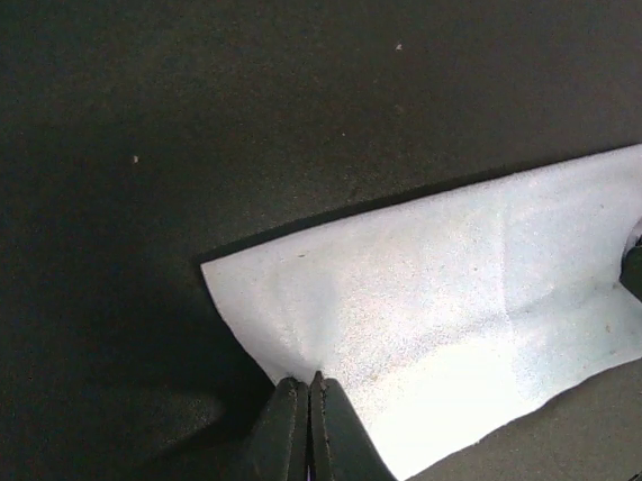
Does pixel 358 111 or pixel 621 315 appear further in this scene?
pixel 621 315

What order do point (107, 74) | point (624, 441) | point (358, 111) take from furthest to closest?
point (624, 441) → point (358, 111) → point (107, 74)

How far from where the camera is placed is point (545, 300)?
126 millimetres

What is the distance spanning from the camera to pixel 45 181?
7.3 centimetres

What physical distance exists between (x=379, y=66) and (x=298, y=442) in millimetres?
77

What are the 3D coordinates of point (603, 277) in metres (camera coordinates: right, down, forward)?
(0.085, 0.011, 0.133)

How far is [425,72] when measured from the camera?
0.10 m

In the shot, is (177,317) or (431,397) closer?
(177,317)

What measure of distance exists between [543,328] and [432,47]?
84mm

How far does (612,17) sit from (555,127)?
1.40 inches

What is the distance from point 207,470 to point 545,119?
0.12m

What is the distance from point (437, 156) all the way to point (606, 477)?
5.29 inches

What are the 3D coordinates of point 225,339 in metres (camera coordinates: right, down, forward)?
(-0.020, 0.020, 0.090)

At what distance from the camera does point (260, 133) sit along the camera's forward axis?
8.7 centimetres

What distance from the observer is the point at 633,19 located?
0.13 metres

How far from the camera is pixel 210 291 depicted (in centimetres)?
8.7

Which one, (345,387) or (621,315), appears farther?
(621,315)

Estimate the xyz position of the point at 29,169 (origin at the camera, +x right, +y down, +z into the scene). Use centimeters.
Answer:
(-4.9, -1.2, 7.2)

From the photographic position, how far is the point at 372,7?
93 mm

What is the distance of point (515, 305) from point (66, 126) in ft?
0.37

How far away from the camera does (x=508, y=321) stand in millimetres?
121

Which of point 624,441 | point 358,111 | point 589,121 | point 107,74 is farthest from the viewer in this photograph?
point 624,441

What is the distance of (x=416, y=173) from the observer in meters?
0.10
